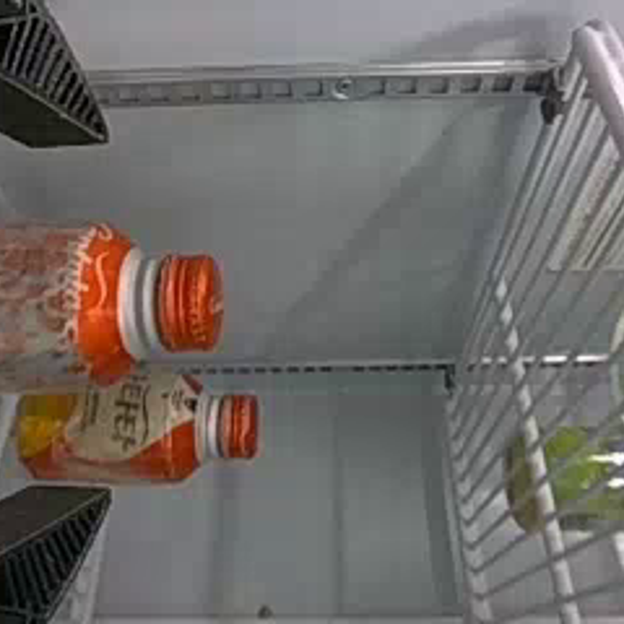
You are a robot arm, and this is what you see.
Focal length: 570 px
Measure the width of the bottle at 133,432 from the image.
2.2 inches
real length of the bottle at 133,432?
5.0 inches
